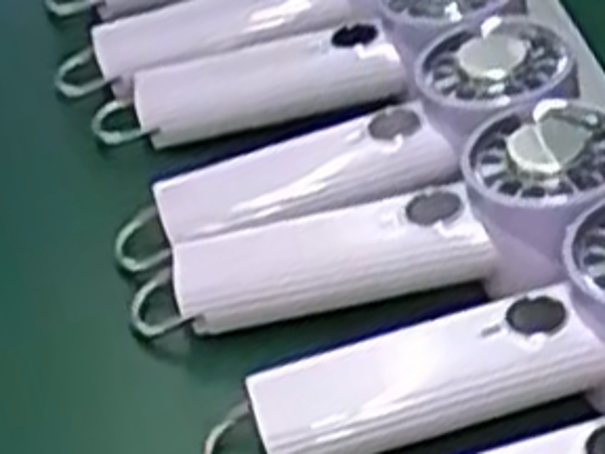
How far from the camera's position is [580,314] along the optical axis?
1.619ft

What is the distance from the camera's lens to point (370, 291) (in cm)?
54.7

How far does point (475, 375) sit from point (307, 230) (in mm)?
106

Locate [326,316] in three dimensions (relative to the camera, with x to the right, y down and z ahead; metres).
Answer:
(0.009, 0.034, 0.546)

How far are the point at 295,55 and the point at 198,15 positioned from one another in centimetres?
5.2

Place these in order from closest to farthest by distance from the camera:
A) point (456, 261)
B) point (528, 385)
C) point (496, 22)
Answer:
point (528, 385) → point (456, 261) → point (496, 22)

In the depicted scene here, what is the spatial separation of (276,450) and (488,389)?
0.075 m

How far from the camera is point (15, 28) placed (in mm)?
945

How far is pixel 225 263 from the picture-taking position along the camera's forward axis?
22.36 inches

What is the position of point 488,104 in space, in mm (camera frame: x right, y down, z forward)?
(74, -49, 583)

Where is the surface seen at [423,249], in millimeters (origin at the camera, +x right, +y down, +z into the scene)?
(46, 8, 548)

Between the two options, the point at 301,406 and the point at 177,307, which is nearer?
the point at 301,406

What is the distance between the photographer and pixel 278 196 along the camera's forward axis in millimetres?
586

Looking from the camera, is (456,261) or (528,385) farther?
(456,261)

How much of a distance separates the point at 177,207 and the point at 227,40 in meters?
0.127

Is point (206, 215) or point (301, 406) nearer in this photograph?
point (301, 406)

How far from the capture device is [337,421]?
0.493 meters

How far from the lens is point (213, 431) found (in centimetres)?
51.5

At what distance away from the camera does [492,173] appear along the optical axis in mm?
541

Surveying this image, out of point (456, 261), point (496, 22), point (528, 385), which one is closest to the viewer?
point (528, 385)

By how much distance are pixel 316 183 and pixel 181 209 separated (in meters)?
0.056

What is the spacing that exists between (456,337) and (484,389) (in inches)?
0.86

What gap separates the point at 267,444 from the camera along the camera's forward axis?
0.489 meters
